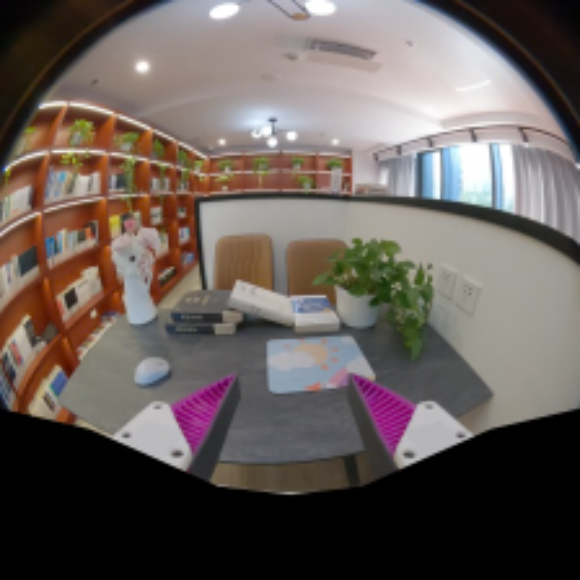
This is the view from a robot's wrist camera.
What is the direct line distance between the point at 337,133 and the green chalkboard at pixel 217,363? I can't tell, because I don't see any green chalkboard.
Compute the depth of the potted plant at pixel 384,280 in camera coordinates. Roughly 59 centimetres
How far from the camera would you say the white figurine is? Roughly 60 centimetres
